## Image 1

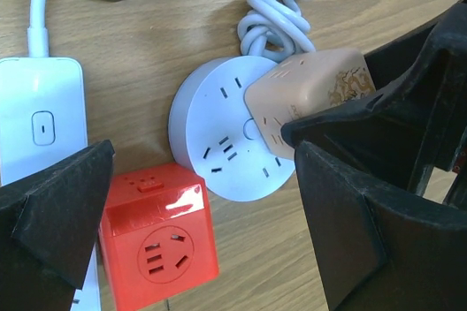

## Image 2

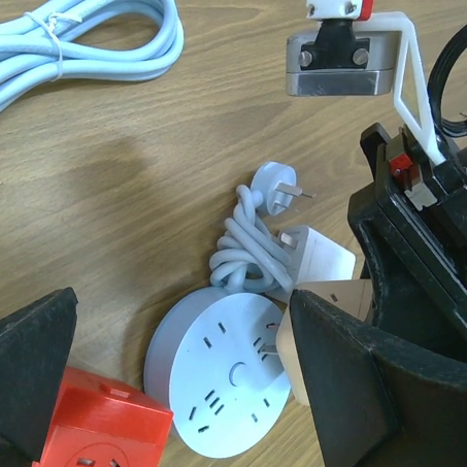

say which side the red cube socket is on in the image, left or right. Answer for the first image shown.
left
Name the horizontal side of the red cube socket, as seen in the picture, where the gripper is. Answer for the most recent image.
right
